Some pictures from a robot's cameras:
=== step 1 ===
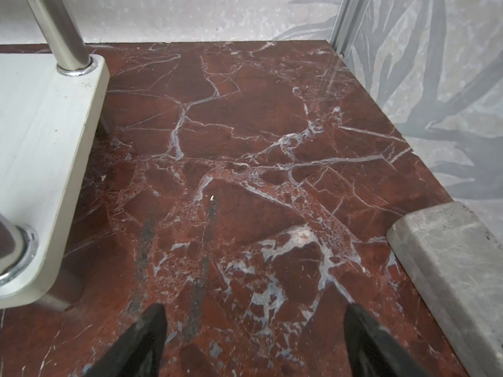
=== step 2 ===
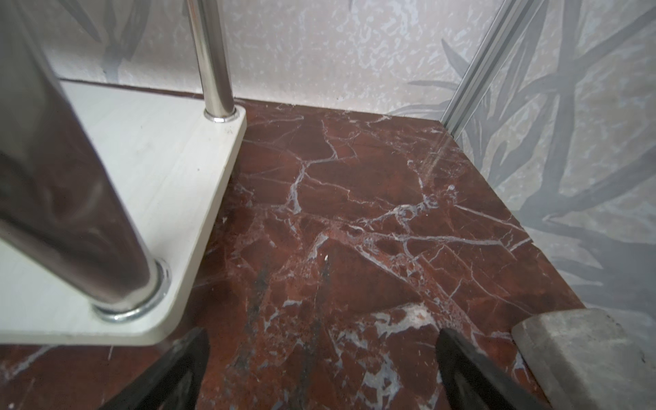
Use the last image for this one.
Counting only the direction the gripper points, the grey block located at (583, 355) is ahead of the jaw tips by 3.2 centimetres.
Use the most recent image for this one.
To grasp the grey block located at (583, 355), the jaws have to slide right.
